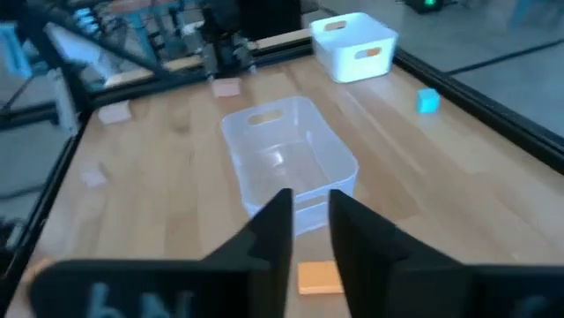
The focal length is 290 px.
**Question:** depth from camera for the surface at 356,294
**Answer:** I'd estimate 7.9 centimetres.

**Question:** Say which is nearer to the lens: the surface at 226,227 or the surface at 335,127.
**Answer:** The surface at 226,227, by the look of it.

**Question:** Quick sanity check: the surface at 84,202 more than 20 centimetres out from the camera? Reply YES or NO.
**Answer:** YES.

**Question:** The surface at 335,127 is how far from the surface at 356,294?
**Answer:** ~45.5 centimetres

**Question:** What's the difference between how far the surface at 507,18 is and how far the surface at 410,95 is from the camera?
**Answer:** My estimate is 230.3 centimetres.

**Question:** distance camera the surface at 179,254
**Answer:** Roughly 36.0 centimetres from the viewpoint.

